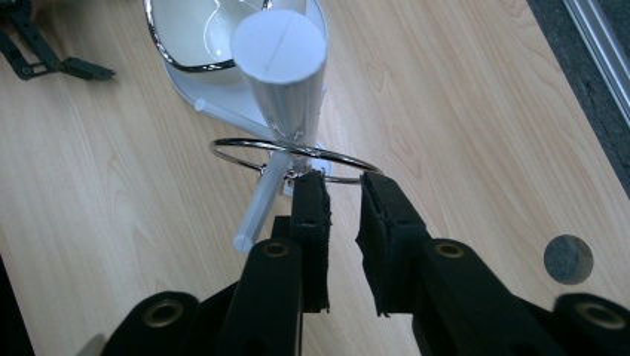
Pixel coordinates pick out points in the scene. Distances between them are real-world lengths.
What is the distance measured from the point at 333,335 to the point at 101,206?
0.851 ft

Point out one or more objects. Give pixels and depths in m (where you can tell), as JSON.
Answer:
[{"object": "peg", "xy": [260, 202], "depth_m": 0.092}, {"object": "ring", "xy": [245, 149]}]

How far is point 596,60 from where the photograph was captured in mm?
951

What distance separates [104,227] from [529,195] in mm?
424

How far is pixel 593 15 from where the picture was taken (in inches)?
36.43

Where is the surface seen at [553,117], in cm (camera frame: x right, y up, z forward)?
(24.7, 6.2, 33.1)

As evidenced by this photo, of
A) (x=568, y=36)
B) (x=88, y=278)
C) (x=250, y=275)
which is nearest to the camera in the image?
(x=250, y=275)

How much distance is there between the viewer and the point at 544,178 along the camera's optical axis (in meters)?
0.33

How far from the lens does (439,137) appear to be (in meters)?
0.33

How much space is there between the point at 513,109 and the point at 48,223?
0.48 metres

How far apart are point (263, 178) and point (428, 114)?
27.3 centimetres

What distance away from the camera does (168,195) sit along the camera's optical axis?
31.8cm

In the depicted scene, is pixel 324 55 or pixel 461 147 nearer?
pixel 324 55

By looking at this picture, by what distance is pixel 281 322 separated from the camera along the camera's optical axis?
51 mm

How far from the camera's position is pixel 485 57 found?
0.33 meters

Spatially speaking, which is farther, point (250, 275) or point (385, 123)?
point (385, 123)

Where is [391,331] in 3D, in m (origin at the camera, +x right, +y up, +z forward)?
(0.075, -0.150, 0.313)

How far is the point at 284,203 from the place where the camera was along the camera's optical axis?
31.9cm
